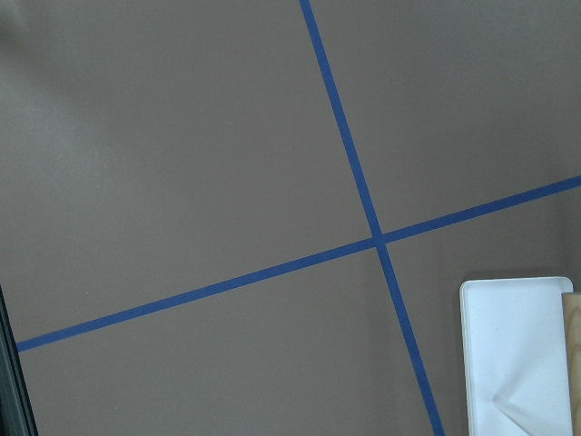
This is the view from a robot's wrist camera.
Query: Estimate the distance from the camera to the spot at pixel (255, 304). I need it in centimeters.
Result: Around 43.3 centimetres
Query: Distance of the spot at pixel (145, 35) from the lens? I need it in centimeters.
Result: Around 46.0 centimetres
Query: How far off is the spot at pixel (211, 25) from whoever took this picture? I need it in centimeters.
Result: Around 45.6 centimetres
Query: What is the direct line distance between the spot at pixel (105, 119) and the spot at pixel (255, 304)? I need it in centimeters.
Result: Around 25.6 centimetres
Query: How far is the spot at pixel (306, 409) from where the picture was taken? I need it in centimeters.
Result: Around 42.3 centimetres
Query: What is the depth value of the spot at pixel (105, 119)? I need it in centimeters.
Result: Around 45.7 centimetres
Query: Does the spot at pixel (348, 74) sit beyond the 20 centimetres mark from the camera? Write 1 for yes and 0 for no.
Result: 1
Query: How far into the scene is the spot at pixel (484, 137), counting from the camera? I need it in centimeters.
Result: Around 42.9 centimetres
